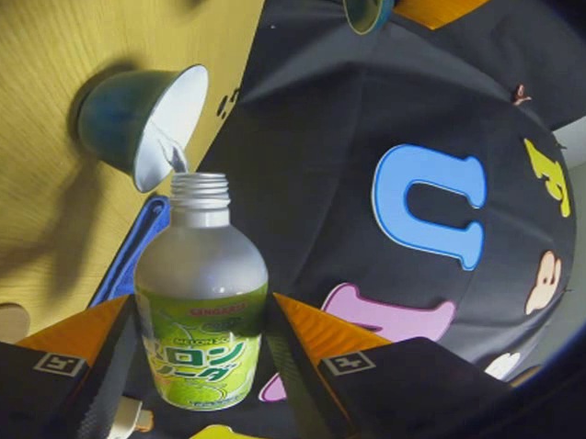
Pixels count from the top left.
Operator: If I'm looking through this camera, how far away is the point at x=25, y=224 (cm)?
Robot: 9.5cm.
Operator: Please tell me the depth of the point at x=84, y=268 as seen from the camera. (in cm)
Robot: The depth is 19.6cm.
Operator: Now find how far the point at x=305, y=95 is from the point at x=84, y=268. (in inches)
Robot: They're about 23.9in apart.
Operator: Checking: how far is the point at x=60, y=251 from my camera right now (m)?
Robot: About 0.144m.
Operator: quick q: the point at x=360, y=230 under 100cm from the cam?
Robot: Yes.
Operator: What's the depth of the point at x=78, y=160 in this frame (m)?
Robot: Roughly 0.125m from the viewpoint.
